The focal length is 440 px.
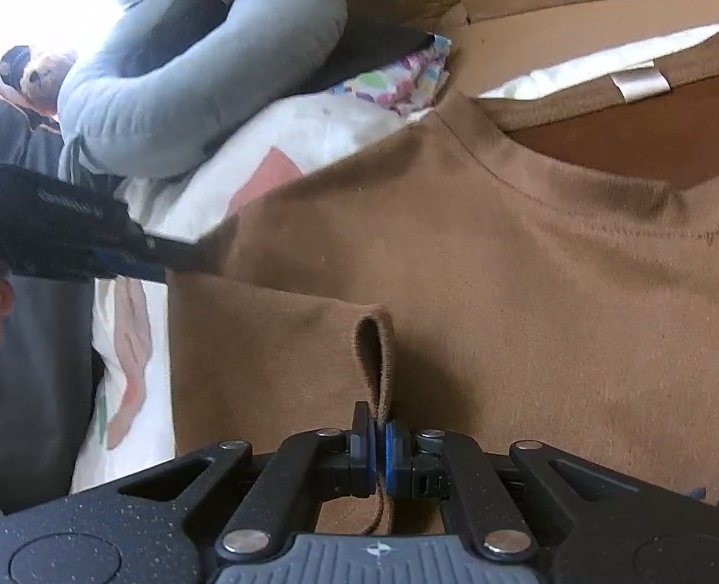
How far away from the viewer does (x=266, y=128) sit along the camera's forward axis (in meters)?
0.285

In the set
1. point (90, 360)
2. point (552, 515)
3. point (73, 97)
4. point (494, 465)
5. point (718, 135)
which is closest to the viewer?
point (552, 515)

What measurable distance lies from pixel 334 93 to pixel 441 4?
0.209 metres

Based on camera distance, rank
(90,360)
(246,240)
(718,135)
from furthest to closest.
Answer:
(90,360) → (246,240) → (718,135)

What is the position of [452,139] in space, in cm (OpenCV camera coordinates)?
(4.6, -7.7, 21.3)

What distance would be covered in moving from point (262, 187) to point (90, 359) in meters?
0.280

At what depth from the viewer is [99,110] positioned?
0.292m

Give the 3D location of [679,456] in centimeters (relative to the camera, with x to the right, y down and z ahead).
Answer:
(9.7, 4.9, 10.3)

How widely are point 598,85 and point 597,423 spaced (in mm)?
161

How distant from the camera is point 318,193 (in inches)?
9.58

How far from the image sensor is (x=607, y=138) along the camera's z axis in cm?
16.9

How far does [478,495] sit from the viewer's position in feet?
0.222

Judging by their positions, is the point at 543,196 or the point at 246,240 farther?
the point at 246,240

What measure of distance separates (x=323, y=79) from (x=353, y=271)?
184 mm

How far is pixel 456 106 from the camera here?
21.1 cm

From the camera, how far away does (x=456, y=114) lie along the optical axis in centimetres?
21.2

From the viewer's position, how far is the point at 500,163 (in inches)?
7.69

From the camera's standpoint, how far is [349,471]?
90 mm

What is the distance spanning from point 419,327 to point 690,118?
0.154 metres

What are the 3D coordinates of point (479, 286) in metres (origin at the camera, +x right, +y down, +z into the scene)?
(0.048, -0.002, 0.175)

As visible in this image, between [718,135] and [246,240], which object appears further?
[246,240]

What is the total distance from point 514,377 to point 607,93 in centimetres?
14.5
